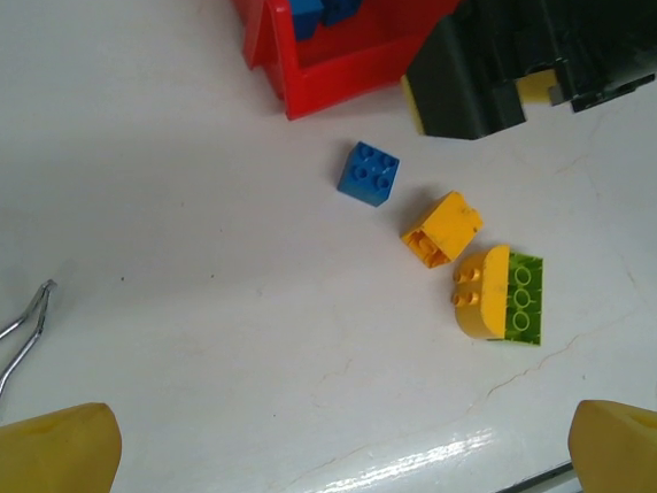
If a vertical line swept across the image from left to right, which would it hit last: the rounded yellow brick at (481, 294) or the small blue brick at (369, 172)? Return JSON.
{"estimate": "the rounded yellow brick"}

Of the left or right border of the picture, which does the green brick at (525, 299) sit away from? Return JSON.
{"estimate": "left"}

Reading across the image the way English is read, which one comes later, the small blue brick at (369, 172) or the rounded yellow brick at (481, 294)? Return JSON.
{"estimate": "the rounded yellow brick"}

